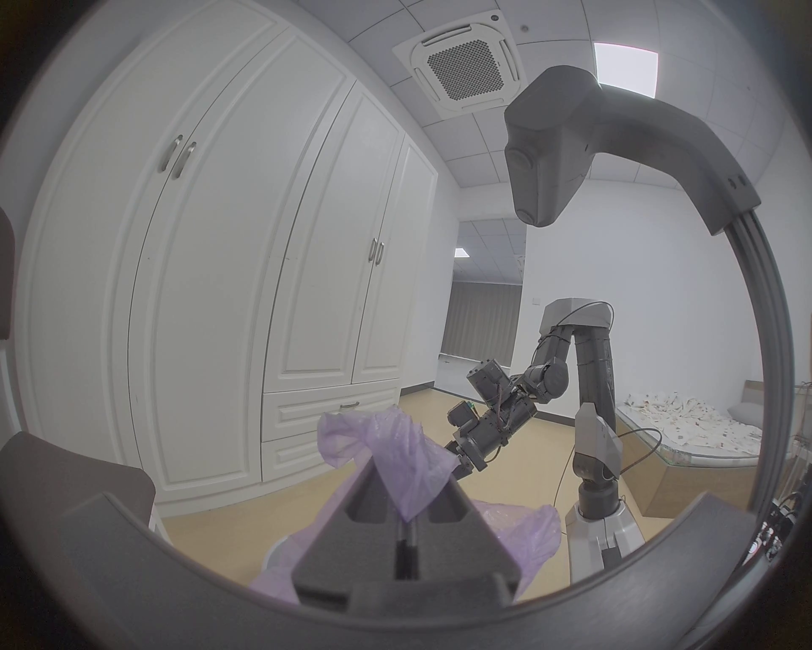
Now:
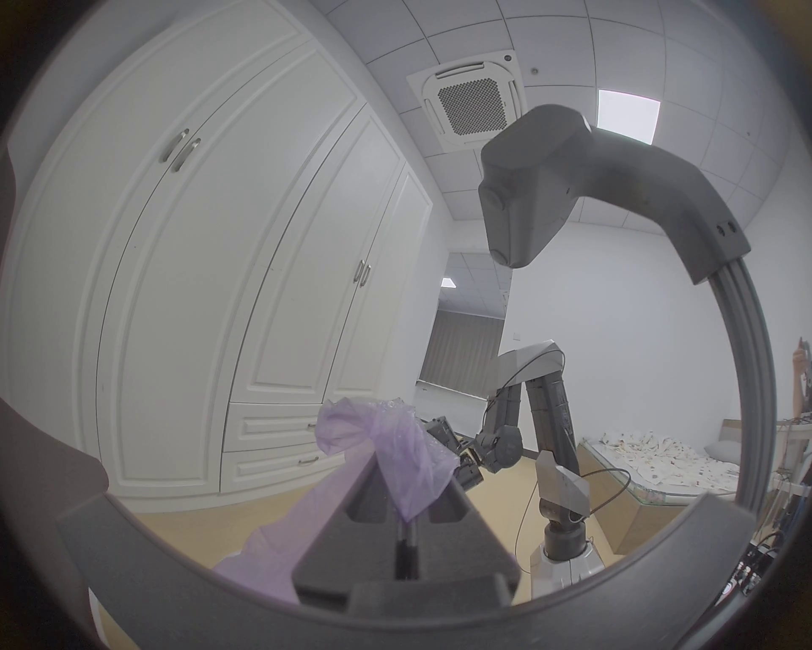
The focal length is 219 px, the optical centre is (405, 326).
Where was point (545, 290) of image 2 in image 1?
[561, 252]
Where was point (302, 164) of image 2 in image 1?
[302, 151]
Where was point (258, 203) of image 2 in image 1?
[264, 196]
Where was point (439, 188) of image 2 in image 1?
[441, 156]
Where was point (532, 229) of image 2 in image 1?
[558, 188]
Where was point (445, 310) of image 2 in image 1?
[460, 281]
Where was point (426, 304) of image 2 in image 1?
[442, 277]
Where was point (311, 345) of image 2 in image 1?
[335, 328]
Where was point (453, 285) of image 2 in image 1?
[466, 254]
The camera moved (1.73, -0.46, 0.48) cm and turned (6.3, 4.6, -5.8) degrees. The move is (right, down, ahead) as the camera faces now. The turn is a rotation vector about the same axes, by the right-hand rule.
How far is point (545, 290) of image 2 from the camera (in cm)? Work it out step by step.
Match in image 1: (561, 252)
Lens distortion: too large to triangulate
Depth ≈ 231.8 cm
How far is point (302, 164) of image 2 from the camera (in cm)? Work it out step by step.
Match in image 1: (302, 151)
Lens distortion: too large to triangulate
Depth ≈ 60.8 cm
